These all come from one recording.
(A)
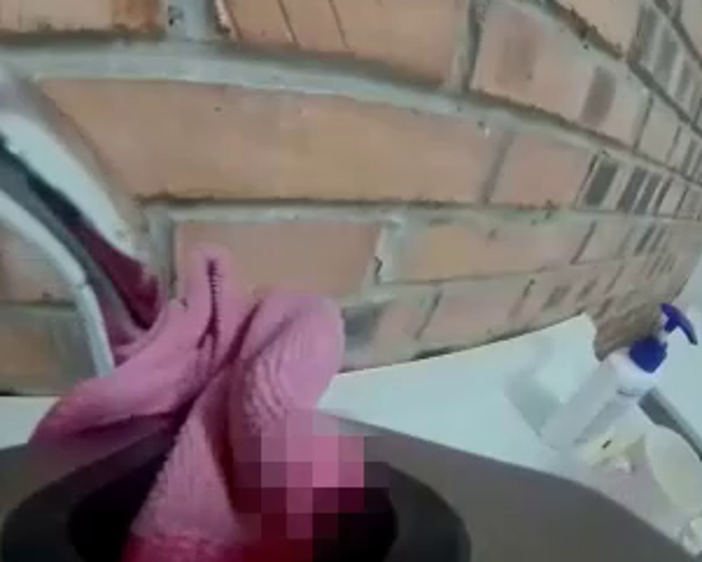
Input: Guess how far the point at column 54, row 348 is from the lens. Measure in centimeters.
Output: 14.3
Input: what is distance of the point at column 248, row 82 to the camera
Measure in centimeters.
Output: 11.2
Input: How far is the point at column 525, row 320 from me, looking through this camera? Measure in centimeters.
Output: 38.3
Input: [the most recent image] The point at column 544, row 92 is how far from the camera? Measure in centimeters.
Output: 18.8
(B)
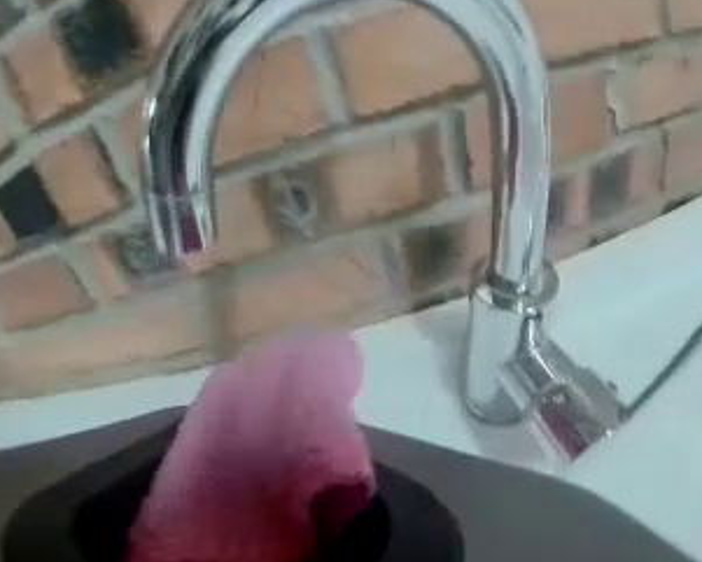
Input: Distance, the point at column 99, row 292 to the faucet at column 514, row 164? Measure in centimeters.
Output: 24.2
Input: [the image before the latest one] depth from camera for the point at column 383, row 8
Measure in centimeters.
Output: 11.7
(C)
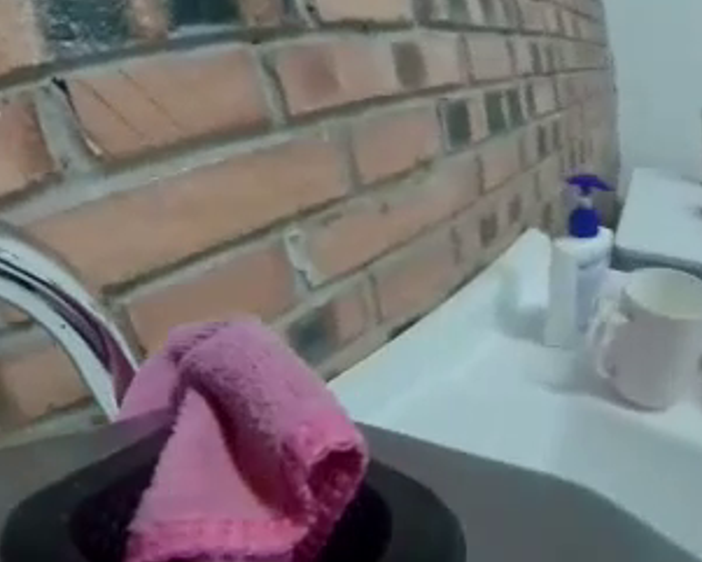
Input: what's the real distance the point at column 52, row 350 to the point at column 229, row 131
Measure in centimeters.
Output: 15.9
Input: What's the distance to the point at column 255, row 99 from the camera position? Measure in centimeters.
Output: 18.6
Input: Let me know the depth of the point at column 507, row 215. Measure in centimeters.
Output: 45.7
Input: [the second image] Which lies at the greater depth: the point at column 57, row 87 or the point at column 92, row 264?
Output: point at column 92, row 264
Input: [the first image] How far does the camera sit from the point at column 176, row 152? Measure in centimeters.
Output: 11.5
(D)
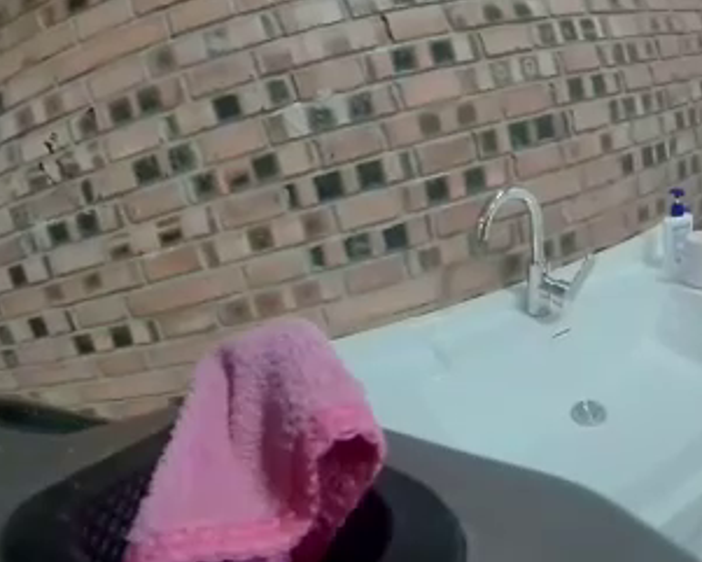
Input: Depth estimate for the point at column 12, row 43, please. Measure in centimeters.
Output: 35.0
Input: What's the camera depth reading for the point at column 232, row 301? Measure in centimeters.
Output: 60.7
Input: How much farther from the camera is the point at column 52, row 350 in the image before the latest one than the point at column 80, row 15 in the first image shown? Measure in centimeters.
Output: 7.2
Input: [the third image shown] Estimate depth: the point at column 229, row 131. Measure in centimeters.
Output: 18.1
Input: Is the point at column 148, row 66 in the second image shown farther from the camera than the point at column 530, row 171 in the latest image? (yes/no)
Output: no
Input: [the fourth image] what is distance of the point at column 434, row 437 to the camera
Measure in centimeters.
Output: 49.9
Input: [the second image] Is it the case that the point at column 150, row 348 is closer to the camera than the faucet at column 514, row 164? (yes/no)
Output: no
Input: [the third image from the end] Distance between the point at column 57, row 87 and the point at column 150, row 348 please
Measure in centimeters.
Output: 18.8
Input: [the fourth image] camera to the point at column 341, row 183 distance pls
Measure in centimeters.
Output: 58.8
